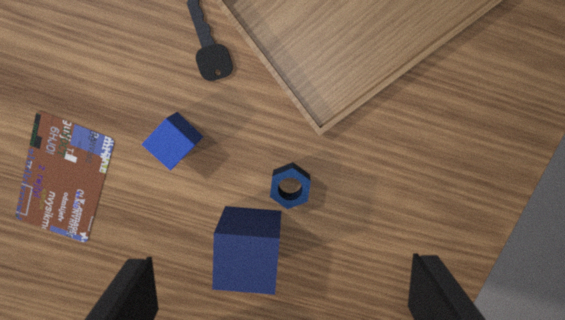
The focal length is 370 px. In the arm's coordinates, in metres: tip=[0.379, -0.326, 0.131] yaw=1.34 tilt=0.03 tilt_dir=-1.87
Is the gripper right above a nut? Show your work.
Nut: at (294, 197)
Spot straight below the gripper: (287, 174)
Gap right in the image ≈ 0.004 m
Gap up in the image ≈ -0.018 m
Image right, in the arm's axes = (cos(yaw), sin(yaw)) = (cos(1.34), sin(1.34)) = (0.229, 0.973)
Image up, in the arm's axes = (-sin(yaw), cos(yaw)) = (-0.973, 0.229)
Move = gap right × image right + gap up × image up = 0.004 × (0.229, 0.973) + (-0.018) × (-0.973, 0.229) = (0.018, 0.000) m
Target = tip + move = (0.379, -0.326) + (0.018, 0.000) = (0.397, -0.326) m
Distance to move = √(0.018² + 0.000²) = 0.018 m
Lined up (within 0.02 m)? 0.018 < 0.02, so yes
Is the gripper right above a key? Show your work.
Key: at (209, 50)
Spot straight below the gripper: (287, 174)
Gap right in the image ≈ -0.048 m
Gap up in the image ≈ 0.078 m
Image right, in the arm's axes = (cos(yaw), sin(yaw)) = (cos(1.34), sin(1.34)) = (0.229, 0.973)
Image up, in the arm's axes = (-sin(yaw), cos(yaw)) = (-0.973, 0.229)
Move = gap right × image right + gap up × image up = -0.048 × (0.229, 0.973) + 0.078 × (-0.973, 0.229) = (-0.087, -0.029) m
Target = tip + move = (0.379, -0.326) + (-0.087, -0.029) = (0.292, -0.355) m
Distance to move = √((-0.087)² + (-0.029)²) = 0.092 m
Lined up (within 0.02 m)? 0.092 ≥ 0.02, so no
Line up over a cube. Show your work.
Cube: at (246, 250)
Spot straight below the gripper: (287, 174)
Gap right in the image ≈ -0.025 m
Gap up in the image ≈ -0.040 m
Image right, in the arm's axes = (cos(yaw), sin(yaw)) = (cos(1.34), sin(1.34)) = (0.229, 0.973)
Image up, in the arm's axes = (-sin(yaw), cos(yaw)) = (-0.973, 0.229)
Move = gap right × image right + gap up × image up = -0.025 × (0.229, 0.973) + (-0.040) × (-0.973, 0.229) = (0.033, -0.033) m
Target = tip + move = (0.379, -0.326) + (0.033, -0.033) = (0.412, -0.359) m
Distance to move = √(0.033² + (-0.033)²) = 0.047 m
Lined up to begin with (within 0.02 m)? 0.047 ≥ 0.02, so no
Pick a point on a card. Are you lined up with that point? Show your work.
Card: at (63, 176)
Spot straight below the gripper: (287, 174)
Gap right in the image ≈ -0.158 m
Gap up in the image ≈ -0.005 m
Image right, in the arm's axes = (cos(yaw), sin(yaw)) = (cos(1.34), sin(1.34)) = (0.229, 0.973)
Image up, in the arm's axes = (-sin(yaw), cos(yaw)) = (-0.973, 0.229)
Move = gap right × image right + gap up × image up = -0.158 × (0.229, 0.973) + (-0.005) × (-0.973, 0.229) = (-0.031, -0.155) m
Target = tip + move = (0.379, -0.326) + (-0.031, -0.155) = (0.348, -0.481) m
Distance to move = √((-0.031)² + (-0.155)²) = 0.158 m
Lined up (within 0.02 m)? 0.158 ≥ 0.02, so no
